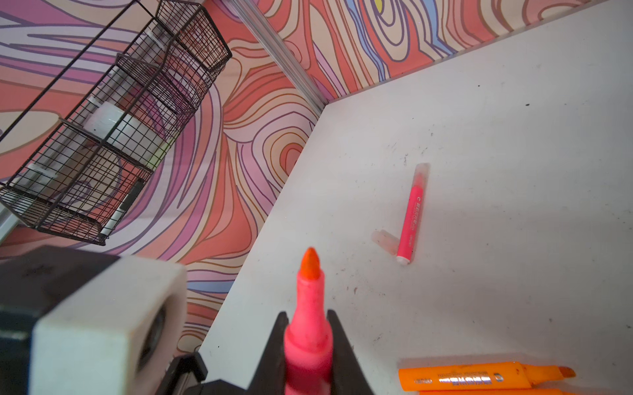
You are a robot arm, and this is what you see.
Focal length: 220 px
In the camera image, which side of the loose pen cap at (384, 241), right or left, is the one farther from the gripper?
right
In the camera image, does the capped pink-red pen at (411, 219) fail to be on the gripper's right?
no
